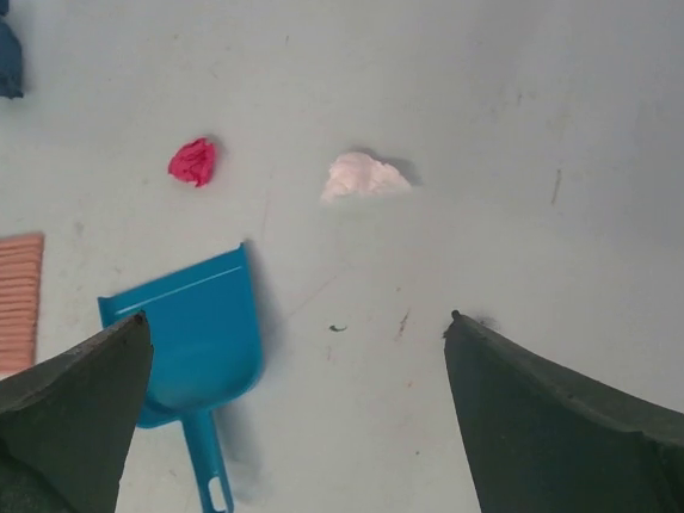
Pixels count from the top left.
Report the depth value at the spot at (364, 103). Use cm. Depth: 40.1 centimeters.
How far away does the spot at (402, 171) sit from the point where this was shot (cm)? The spot at (402, 171) sits about 38.4 centimeters away.
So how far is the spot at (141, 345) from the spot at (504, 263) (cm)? It comes to 27.7 centimeters.
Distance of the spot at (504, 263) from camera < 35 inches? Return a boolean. True
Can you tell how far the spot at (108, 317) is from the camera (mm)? 392 millimeters, roughly.
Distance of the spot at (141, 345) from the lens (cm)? Maybe 13.6 centimeters.
